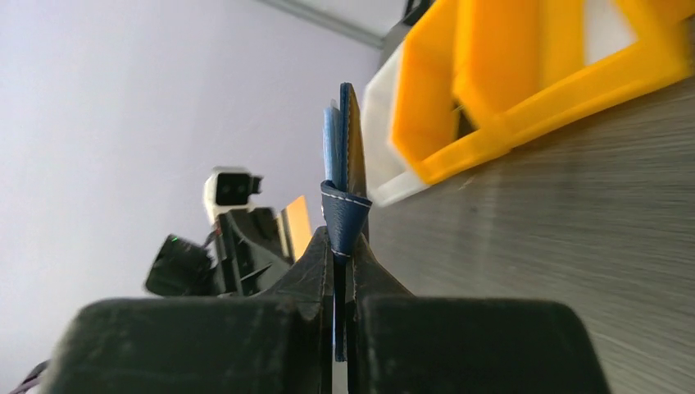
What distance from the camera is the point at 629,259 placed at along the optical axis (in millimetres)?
208

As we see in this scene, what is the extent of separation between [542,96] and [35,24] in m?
0.856

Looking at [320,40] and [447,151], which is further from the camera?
[320,40]

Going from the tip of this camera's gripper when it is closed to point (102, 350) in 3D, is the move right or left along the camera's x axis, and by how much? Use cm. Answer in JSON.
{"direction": "left", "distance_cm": 1.9}

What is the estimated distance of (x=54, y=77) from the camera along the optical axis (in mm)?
660

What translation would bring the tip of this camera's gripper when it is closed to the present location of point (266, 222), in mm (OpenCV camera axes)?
(-86, 9, 231)

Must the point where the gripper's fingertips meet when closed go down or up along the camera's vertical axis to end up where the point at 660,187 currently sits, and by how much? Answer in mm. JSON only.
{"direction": "up", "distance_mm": 23}

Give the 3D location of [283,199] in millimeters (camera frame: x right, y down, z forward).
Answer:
(-151, 4, 804)

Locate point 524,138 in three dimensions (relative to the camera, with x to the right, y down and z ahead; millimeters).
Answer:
(134, -46, 269)

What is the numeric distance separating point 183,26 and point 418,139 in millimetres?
603

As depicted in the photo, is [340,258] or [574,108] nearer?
[340,258]

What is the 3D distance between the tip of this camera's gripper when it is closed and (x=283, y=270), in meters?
0.177

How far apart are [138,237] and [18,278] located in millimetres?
214

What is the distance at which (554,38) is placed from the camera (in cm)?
30.0

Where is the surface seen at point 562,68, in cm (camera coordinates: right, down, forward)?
(17.3, -10.5, 28.4)

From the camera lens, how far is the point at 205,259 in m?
0.415

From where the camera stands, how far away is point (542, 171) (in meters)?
0.285

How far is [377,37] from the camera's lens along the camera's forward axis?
2.731 ft

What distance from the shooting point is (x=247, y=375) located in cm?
3.0

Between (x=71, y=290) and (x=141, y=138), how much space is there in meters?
0.328

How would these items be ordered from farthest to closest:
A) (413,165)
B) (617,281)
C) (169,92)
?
(169,92) > (413,165) > (617,281)

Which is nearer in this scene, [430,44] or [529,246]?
[529,246]

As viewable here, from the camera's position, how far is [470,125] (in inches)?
15.14

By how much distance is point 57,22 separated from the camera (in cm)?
65.7

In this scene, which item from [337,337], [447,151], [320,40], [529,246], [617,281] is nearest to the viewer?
[337,337]

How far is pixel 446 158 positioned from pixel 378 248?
239mm

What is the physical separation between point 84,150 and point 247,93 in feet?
1.096
